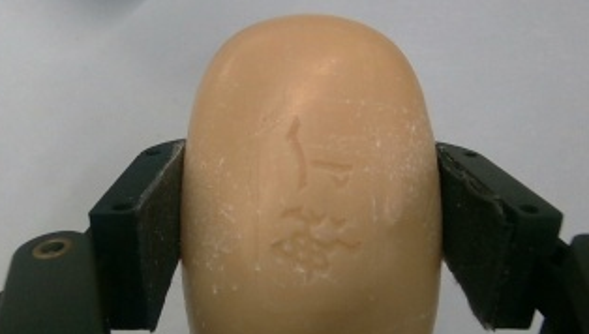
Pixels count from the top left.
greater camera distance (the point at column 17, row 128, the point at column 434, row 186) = the point at column 17, row 128
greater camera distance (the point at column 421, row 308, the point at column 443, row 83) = the point at column 443, row 83
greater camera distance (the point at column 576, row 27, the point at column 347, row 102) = the point at column 576, row 27
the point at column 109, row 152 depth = 19 cm
